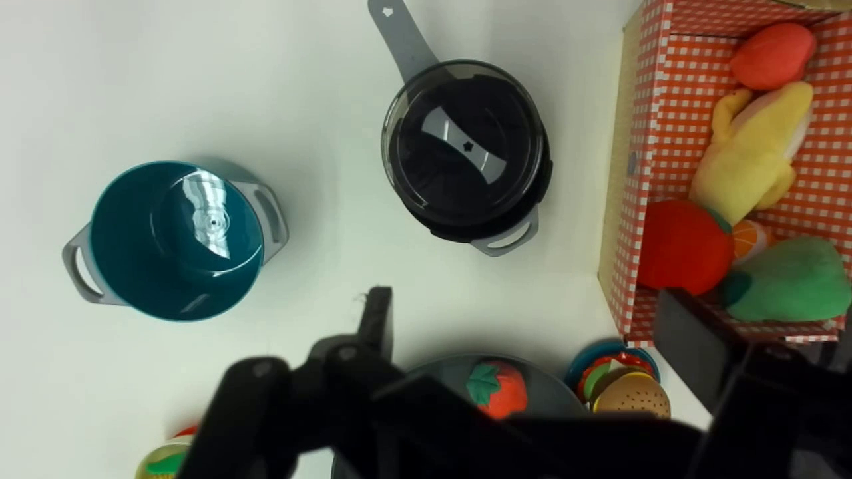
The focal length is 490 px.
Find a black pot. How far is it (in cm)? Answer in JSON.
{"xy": [436, 223], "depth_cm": 35.3}
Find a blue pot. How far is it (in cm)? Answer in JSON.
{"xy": [176, 266], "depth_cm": 41.4}
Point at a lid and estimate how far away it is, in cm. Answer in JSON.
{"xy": [459, 142], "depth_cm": 32.5}
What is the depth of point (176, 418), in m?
0.449
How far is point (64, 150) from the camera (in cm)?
39.2
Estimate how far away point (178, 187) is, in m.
0.402
